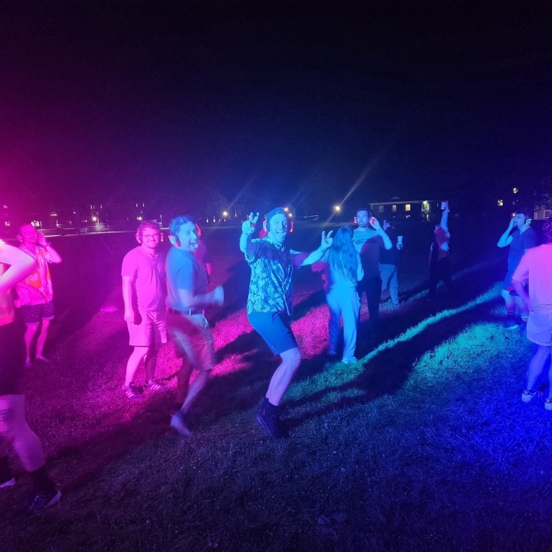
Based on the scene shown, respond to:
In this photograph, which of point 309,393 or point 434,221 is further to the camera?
point 434,221

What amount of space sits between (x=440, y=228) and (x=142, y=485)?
25.1 ft

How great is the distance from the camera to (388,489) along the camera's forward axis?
10.1 feet

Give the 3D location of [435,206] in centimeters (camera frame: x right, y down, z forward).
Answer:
(3115, -1366, 7694)

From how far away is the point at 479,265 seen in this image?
1560cm

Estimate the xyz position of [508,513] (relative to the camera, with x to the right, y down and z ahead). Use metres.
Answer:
(1.65, 1.68, 2.80)

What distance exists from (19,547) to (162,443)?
4.44ft

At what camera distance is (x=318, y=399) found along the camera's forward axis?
15.3ft

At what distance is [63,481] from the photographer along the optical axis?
345 centimetres

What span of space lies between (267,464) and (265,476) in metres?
0.17

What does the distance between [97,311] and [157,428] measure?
684cm

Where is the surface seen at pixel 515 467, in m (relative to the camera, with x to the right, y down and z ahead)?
(1.98, 1.59, 3.27)

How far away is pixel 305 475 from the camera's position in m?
3.33

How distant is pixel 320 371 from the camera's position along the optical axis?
18.1 feet

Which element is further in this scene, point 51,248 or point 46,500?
point 51,248

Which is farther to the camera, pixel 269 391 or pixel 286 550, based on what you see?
pixel 269 391

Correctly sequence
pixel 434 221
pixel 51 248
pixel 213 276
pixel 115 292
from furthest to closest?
pixel 434 221
pixel 213 276
pixel 115 292
pixel 51 248

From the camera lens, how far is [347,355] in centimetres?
579

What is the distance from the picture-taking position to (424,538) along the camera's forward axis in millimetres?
2633

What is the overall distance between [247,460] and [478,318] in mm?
5217

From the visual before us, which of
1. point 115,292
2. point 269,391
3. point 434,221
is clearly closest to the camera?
point 269,391

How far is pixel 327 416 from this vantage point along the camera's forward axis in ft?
13.9

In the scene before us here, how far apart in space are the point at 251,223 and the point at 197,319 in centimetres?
110
